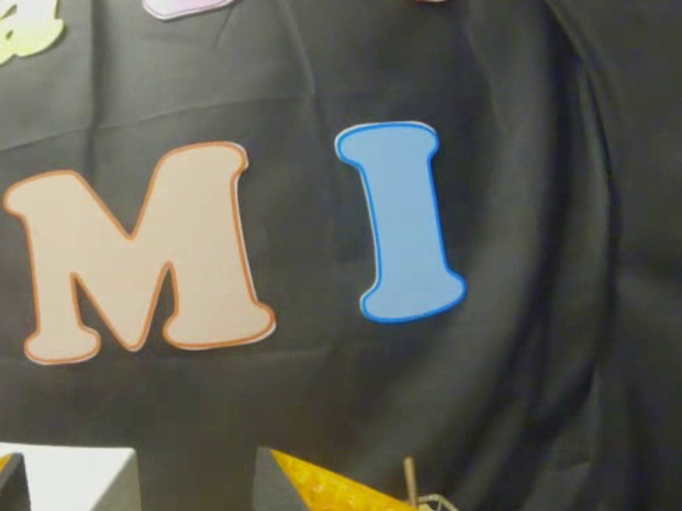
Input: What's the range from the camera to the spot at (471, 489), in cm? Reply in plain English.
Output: The camera is separated from the spot at (471, 489) by 61.4 cm.
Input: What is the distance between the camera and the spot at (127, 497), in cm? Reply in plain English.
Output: From where the picture was taken, the spot at (127, 497) is about 33.3 cm away.
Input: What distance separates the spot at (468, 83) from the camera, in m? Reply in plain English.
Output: In this image, the depth of the spot at (468, 83) is roughly 0.666 m.
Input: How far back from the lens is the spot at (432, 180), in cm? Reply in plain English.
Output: The depth of the spot at (432, 180) is 63.0 cm.
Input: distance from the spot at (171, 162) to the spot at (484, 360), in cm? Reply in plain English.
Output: The real-world distance between the spot at (171, 162) and the spot at (484, 360) is approximately 54.5 cm.
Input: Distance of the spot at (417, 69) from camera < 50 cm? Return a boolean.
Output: False
